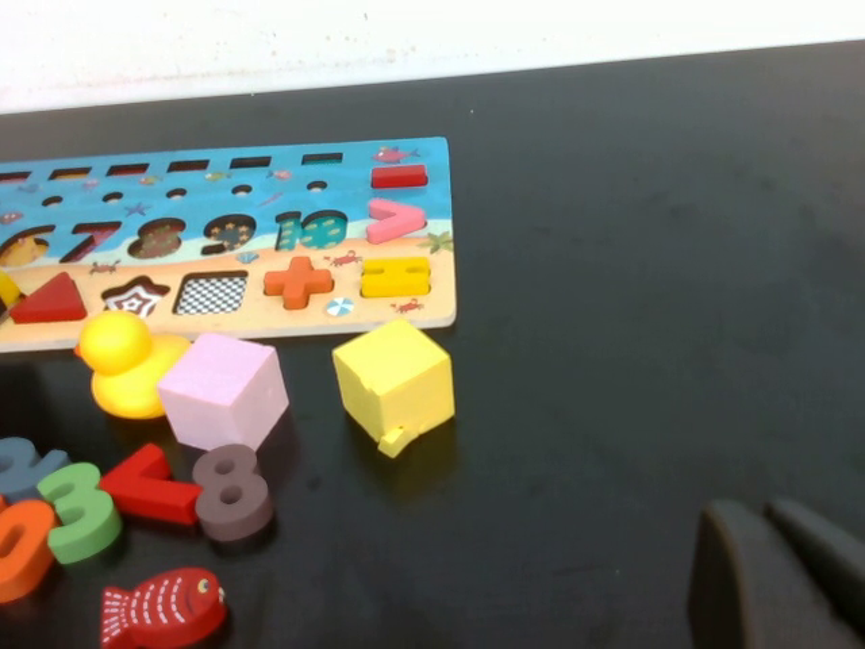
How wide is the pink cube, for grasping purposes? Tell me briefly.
Around 4.5 centimetres, I'd say.
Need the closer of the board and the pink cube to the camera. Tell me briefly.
The pink cube is closer.
